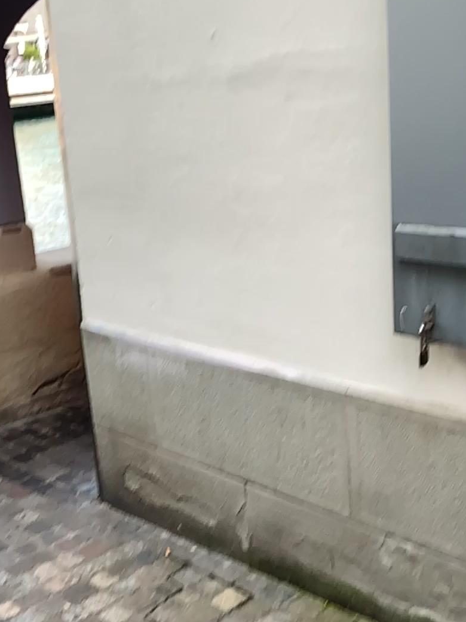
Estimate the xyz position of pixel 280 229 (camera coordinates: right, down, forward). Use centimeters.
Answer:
(13, -22, 262)

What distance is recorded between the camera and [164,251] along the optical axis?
9.92ft

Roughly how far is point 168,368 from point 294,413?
1.81 feet

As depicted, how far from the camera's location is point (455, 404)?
2.28 metres

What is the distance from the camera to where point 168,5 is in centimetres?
277

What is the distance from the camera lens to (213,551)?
3.09 meters

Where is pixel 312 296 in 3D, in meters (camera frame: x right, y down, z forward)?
(0.21, -0.04, 2.58)

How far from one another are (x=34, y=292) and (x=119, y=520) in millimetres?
1468

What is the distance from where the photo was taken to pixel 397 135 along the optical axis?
7.24ft

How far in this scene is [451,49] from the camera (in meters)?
2.03

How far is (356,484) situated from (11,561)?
50.3 inches

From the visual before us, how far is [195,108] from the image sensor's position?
277 cm

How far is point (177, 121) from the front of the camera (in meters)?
2.84

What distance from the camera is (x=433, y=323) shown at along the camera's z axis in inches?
88.5

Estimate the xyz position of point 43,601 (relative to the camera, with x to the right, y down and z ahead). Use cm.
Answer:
(-59, 90, 286)
